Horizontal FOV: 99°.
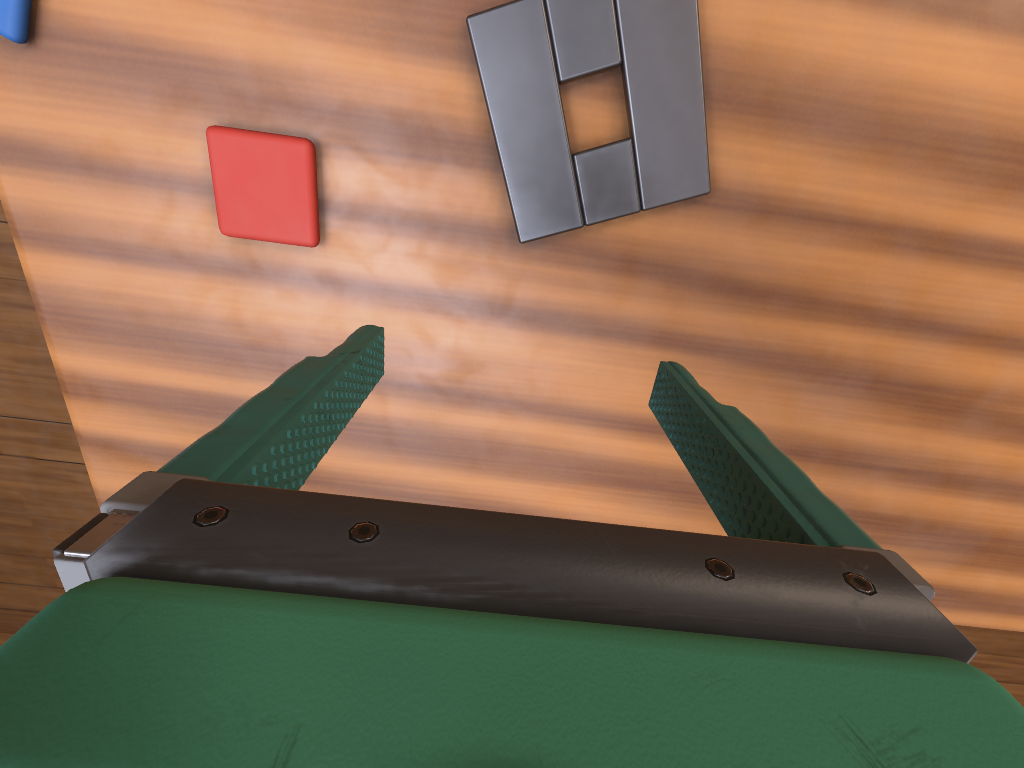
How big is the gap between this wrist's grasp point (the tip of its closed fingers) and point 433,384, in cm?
12.1

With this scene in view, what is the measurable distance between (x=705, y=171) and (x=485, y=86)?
131 millimetres

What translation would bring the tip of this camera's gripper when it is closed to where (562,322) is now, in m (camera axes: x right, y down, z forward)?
(0.030, -0.033, 0.085)

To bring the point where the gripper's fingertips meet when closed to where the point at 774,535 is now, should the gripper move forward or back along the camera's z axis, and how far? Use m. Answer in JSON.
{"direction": "back", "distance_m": 0.096}

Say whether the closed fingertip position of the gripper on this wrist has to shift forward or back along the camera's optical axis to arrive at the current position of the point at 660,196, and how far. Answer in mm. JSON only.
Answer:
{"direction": "forward", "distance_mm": 46}

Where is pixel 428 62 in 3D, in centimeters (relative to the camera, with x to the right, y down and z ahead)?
(-4.5, -17.4, 23.6)

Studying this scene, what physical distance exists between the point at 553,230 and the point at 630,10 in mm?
110

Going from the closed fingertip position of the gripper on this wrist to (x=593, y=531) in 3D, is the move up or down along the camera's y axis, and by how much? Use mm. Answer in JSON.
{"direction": "down", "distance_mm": 34}

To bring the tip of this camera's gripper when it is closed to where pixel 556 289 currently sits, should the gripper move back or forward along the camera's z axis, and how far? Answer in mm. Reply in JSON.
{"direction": "forward", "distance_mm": 76}

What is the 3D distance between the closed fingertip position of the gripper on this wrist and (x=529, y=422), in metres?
0.122

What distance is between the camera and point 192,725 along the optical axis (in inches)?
1.70

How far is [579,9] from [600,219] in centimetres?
10.1

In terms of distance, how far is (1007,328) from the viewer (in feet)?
0.954

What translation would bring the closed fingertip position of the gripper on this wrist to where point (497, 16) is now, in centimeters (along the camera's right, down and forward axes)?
(-1.1, -17.8, 1.3)

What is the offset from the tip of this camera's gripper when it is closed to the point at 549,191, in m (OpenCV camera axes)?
(0.018, -0.104, 0.045)

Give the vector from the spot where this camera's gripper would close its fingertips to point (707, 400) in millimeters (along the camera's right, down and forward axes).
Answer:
(70, 14, -42)

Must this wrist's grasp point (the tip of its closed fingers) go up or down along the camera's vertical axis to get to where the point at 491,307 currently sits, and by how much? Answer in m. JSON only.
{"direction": "up", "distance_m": 0.043}

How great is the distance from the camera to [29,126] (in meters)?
0.251

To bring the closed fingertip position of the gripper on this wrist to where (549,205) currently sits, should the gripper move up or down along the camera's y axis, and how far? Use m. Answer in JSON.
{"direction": "up", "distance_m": 0.097}

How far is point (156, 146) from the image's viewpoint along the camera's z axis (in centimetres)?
25.4
